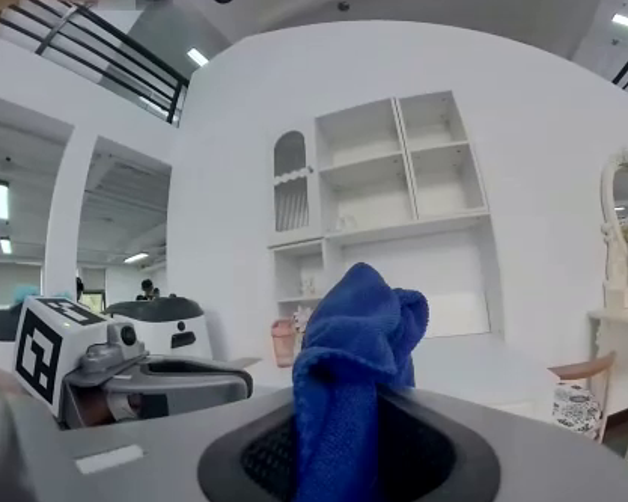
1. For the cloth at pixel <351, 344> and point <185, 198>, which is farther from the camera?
Point <185, 198>.
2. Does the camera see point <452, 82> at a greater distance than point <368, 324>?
Yes.
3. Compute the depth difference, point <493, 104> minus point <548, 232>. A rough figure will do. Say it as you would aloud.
Seventeen centimetres.
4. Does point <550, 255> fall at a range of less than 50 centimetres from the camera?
No.
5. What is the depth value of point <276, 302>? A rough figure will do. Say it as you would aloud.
One hundred seven centimetres.
